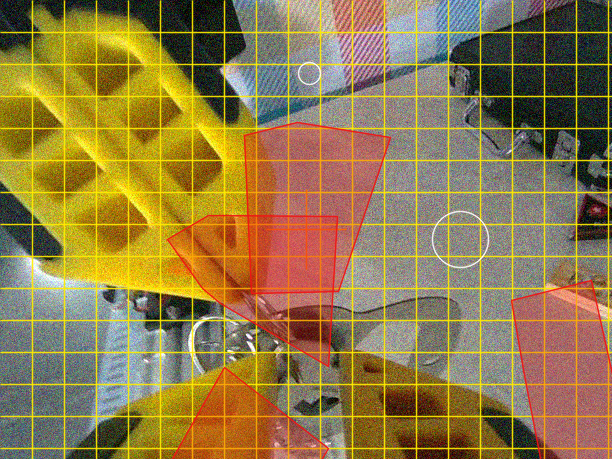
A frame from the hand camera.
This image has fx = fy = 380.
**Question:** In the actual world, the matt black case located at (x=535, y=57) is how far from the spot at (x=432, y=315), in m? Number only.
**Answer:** 0.449

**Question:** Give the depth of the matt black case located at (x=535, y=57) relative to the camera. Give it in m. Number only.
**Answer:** 0.449

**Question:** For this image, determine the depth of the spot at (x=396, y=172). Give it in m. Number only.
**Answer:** 0.474

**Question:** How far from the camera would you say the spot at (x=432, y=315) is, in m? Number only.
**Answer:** 0.150

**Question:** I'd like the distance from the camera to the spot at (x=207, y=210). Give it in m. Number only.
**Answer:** 0.074

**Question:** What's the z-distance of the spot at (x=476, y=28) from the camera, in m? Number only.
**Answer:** 0.674

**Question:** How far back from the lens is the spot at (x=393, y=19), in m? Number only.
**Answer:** 0.633

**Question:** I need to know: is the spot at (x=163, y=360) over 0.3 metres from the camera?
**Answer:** yes

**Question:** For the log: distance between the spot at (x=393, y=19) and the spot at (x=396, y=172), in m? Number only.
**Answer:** 0.328

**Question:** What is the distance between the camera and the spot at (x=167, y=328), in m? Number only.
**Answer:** 0.393

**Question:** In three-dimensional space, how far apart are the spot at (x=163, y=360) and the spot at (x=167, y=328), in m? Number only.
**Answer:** 0.036

